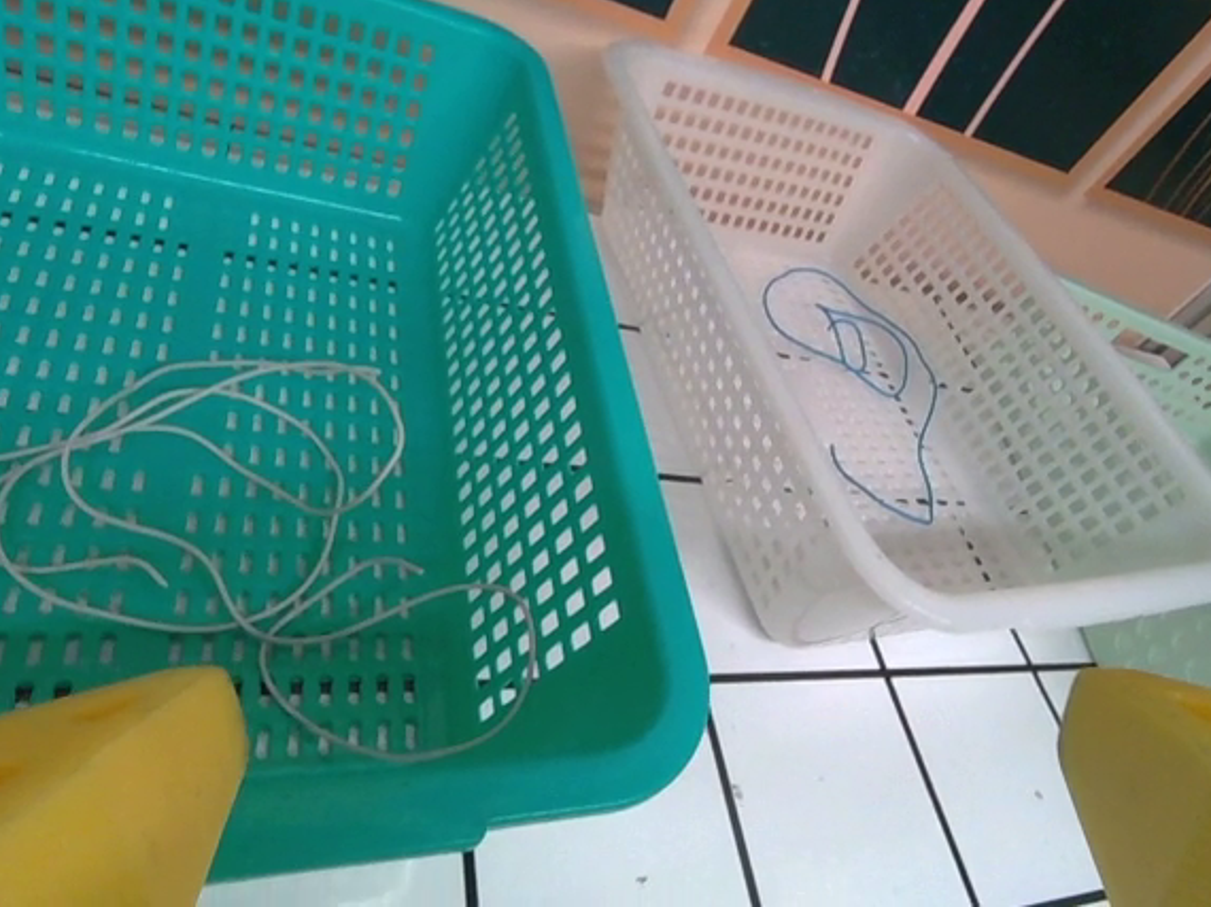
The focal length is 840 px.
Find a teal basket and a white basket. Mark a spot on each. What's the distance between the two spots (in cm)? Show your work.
Teal basket: pixel (245, 151), depth ~ 39.0 cm
White basket: pixel (797, 238), depth ~ 58.0 cm
Gap across the image ~ 29.3 cm
Depth gap = 58.0 - 39.0 = 19.0 cm
Distance = sqrt(gap across the image**2 + depth gap**2) = sqrt(29.3**2 + 19.0**2) = 34.9 cm
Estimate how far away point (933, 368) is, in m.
0.530
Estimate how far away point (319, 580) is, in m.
0.291
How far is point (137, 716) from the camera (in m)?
0.079
